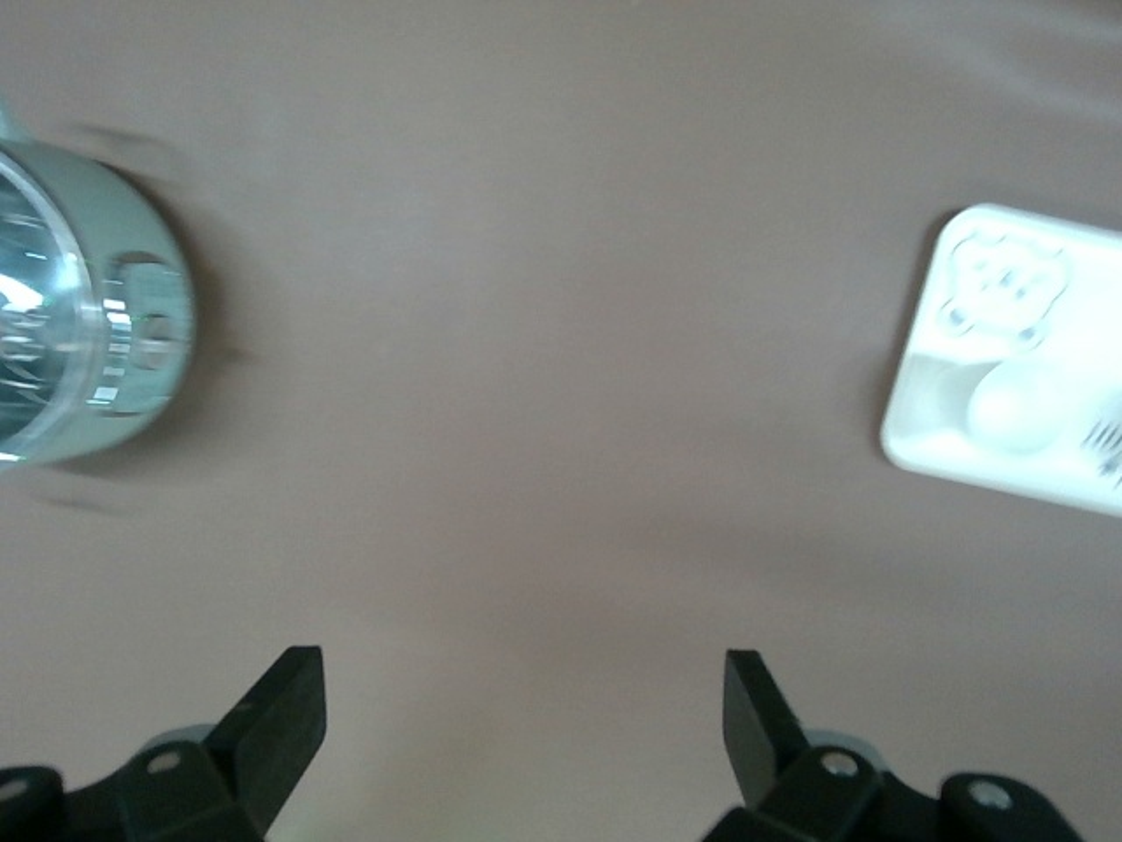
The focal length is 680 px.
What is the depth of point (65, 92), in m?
0.55
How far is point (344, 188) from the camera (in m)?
0.56
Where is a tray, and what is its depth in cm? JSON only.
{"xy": [982, 281], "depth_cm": 56.1}
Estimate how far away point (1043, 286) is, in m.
0.56
